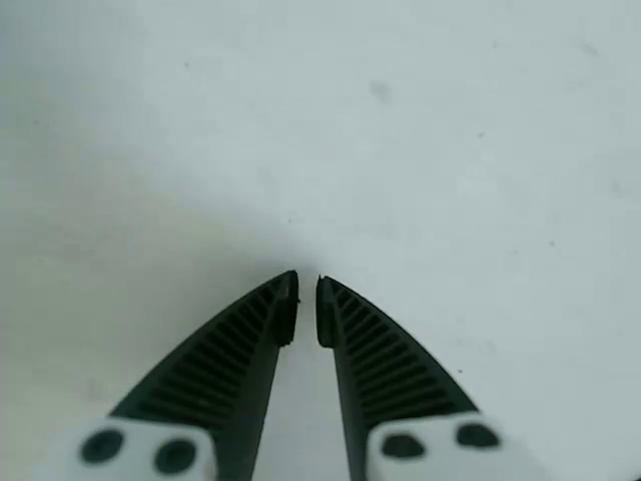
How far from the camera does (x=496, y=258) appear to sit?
0.436ft

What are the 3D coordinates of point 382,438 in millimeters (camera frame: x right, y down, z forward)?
(9, 33, 76)

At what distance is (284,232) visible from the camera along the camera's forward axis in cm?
12.6

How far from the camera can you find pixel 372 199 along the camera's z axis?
125 mm

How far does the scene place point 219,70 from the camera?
0.111 meters

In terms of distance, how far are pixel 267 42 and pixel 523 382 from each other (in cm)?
12.8

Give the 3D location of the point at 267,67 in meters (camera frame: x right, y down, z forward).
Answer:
(-0.015, -0.043, 0.112)

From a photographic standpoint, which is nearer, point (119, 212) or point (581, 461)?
point (119, 212)

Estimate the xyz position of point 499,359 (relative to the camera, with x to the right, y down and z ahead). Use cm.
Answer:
(5.4, 3.8, 14.4)

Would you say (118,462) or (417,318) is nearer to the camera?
(118,462)

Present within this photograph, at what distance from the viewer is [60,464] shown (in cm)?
6.9

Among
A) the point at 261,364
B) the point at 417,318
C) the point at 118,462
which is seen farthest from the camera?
the point at 417,318

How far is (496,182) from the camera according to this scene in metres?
0.126

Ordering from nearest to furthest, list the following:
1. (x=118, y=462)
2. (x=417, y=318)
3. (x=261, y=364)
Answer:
(x=118, y=462) → (x=261, y=364) → (x=417, y=318)

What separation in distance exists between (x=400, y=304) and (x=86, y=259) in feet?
0.293

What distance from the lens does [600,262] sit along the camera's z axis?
0.446 feet

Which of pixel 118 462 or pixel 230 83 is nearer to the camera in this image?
pixel 118 462

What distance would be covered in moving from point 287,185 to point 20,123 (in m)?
0.067

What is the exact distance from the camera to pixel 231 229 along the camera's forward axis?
0.124 m

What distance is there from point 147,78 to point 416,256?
8.5 cm

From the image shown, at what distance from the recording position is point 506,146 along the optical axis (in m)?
0.123

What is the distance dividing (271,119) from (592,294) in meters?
0.109

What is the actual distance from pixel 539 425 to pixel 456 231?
78 mm
